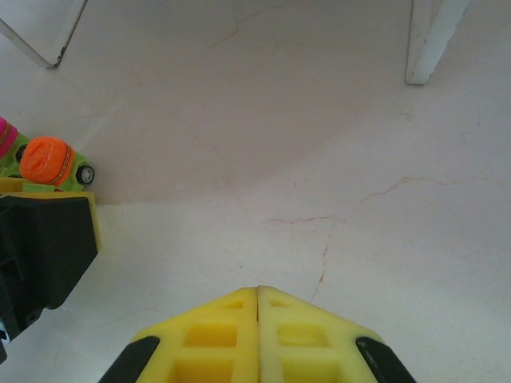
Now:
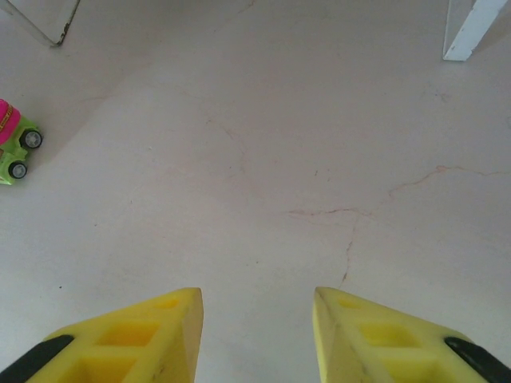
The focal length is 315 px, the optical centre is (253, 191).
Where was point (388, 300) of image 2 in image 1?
[360, 299]
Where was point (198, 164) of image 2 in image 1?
[186, 177]
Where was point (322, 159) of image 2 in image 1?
[300, 172]
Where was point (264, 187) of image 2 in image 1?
[247, 197]
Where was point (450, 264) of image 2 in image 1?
[415, 265]
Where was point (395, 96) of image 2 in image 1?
[365, 115]
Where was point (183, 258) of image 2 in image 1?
[171, 264]
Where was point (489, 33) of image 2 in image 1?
[444, 62]
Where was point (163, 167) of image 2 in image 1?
[153, 181]
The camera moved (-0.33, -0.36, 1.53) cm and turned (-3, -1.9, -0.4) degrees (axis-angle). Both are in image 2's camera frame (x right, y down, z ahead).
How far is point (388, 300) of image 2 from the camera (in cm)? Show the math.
Same point in image 1: (360, 299)
Lens distortion: small
Corrected for the turn = (360, 299) rotated by (3, 1.9, 0.4) degrees = (369, 283)
Parallax in x = 369 - 388 = -19 px
Pixels from centre = 369 - 253 = 116 px
Depth = (focal length × move right - pixels from centre × move ahead) / parallax = (315 × (-0.33) - 116 × 1.53) / (-19) = (-103.95 - 177.48) / (-19) = -281.43 / (-19) = 14.8 cm
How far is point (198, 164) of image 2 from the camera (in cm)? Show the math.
Same point in image 1: (186, 177)
Lens distortion: small
Corrected for the turn = (186, 177) rotated by (3, 1.9, 0.4) degrees = (197, 160)
Parallax in y = 160 - 164 = -4 px, too small to triangulate
Depth by eye ≈ 19.3 cm
